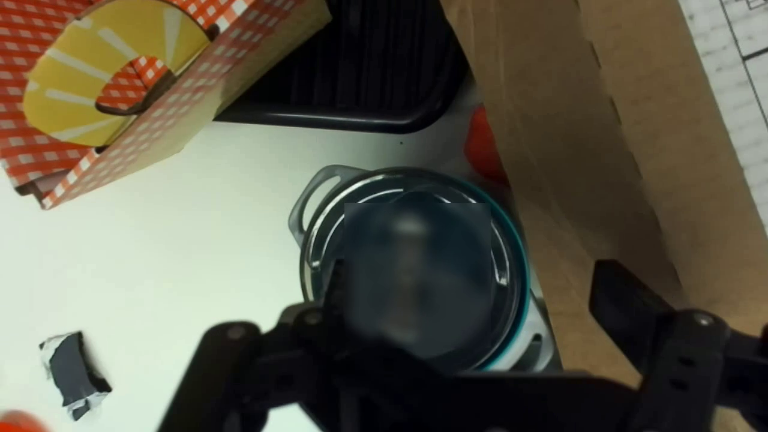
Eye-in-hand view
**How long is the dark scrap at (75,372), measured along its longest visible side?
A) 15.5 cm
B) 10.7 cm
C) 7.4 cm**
C

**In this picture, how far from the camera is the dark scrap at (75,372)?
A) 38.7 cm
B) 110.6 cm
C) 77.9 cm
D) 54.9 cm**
A

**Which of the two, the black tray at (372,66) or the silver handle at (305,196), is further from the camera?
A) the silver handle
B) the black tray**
B

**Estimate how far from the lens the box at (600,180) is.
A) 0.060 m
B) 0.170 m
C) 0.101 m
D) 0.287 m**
B

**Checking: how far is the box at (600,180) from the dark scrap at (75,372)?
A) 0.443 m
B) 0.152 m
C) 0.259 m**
A

